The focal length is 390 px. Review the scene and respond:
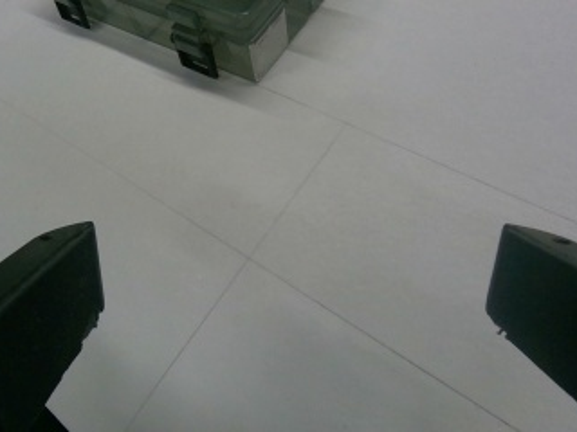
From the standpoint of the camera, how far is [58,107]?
0.250 meters

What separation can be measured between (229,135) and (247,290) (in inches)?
3.63

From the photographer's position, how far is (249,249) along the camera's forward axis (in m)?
0.197

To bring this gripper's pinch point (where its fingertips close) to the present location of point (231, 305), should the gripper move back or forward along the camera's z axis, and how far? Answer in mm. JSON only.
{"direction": "forward", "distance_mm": 73}

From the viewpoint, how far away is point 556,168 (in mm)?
202

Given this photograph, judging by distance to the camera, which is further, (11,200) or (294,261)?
(11,200)

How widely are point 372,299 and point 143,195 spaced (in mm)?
134

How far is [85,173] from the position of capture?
0.739ft

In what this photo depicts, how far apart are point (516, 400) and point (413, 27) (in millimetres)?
208

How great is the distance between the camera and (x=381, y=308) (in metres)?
0.180

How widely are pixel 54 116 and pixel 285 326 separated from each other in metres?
0.204

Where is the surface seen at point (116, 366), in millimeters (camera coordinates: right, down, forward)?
(-81, 71, 178)

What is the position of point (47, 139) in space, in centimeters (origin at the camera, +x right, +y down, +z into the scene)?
(-15.5, -4.9, 23.9)

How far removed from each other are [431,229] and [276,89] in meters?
0.121

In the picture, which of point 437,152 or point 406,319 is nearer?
point 406,319

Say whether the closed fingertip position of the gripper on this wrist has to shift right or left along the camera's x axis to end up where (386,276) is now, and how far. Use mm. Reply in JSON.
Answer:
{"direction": "right", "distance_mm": 45}

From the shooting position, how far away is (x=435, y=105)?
0.223 m

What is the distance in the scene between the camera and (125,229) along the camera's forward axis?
20.8 cm

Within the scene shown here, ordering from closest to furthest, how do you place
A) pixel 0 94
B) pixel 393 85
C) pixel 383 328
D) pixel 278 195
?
pixel 383 328, pixel 278 195, pixel 393 85, pixel 0 94

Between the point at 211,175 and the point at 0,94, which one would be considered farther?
the point at 0,94

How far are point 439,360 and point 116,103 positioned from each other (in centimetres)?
23.3

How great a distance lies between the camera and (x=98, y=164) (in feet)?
0.745

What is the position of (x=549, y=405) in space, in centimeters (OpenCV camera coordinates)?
(10.1, 7.4, 16.0)

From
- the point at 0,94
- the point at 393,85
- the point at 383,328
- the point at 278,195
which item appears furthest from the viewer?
the point at 0,94

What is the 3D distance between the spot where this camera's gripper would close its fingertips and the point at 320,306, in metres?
0.080

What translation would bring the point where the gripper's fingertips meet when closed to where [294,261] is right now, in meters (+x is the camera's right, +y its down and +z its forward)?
(0.003, 0.016, 0.080)

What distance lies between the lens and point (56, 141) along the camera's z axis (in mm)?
238
